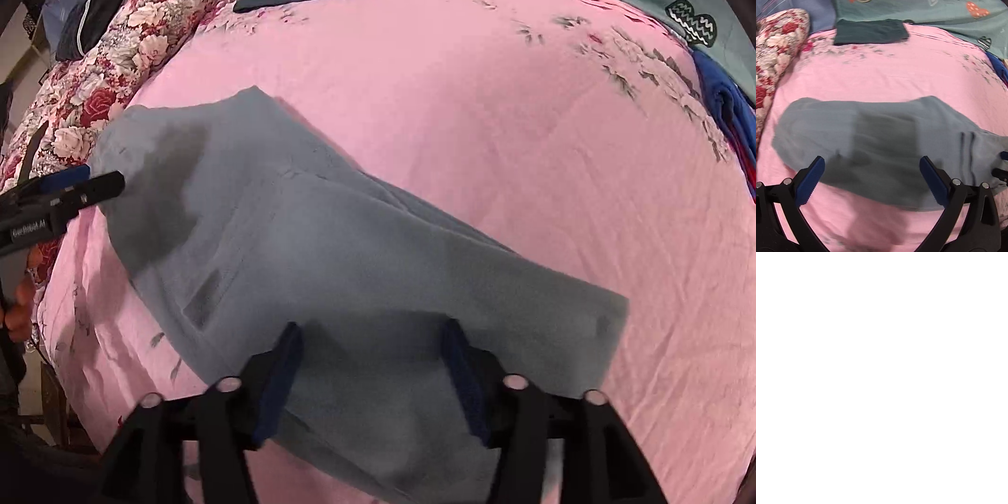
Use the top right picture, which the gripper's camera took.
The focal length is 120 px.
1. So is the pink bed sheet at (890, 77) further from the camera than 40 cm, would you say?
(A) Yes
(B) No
(B)
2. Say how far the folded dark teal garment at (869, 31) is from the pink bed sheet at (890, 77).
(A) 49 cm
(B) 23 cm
(B)
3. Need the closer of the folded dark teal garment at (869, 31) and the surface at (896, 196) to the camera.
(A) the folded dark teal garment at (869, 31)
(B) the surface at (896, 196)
(B)
